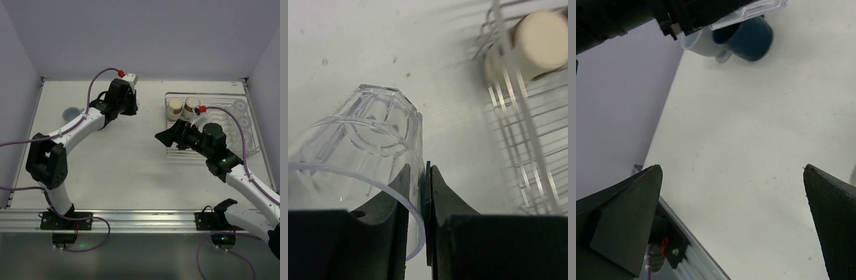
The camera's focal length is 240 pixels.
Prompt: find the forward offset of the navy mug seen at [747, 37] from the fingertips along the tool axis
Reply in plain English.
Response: 32.3 centimeters from the fingertips.

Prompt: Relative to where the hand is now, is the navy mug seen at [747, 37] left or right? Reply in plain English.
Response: Confirmed: right.

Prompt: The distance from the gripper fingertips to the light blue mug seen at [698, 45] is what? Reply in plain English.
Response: The light blue mug seen at [698, 45] is 41.5 centimeters away.

